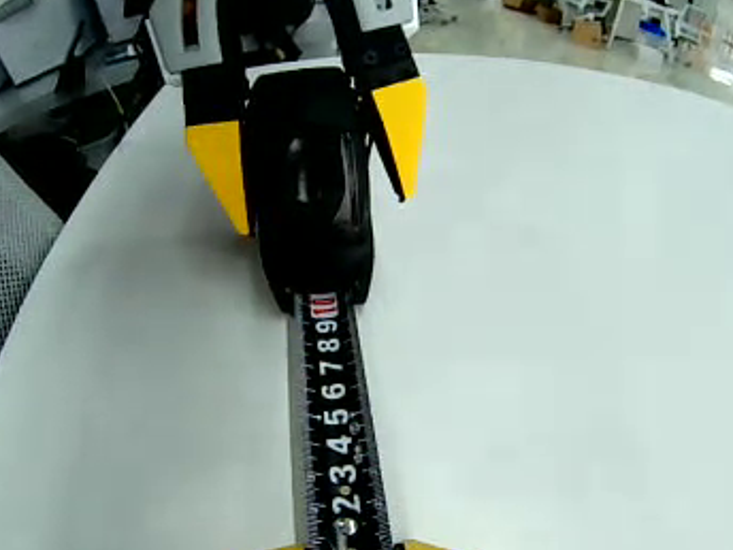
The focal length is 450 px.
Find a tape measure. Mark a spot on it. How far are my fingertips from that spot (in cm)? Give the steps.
Where the fingertips would meet: pixel (367, 528), depth ~ 12.5 cm
Tape measure: pixel (346, 531), depth ~ 11.6 cm
Forward = object depth - fingertip depth = 11.6 - 12.5 = -0.9 cm
Right of the fingertips ~ -0.6 cm
Down from the fingertips ~ -0.4 cm
Total distance = sqrt(forward**2 + right**2 + down**2) = sqrt((-0.9)**2 + (-0.6)**2 + (-0.4)**2) = 1.2 cm
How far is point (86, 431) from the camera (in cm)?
15.3
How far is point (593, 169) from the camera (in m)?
0.269
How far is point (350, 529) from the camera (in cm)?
11.6
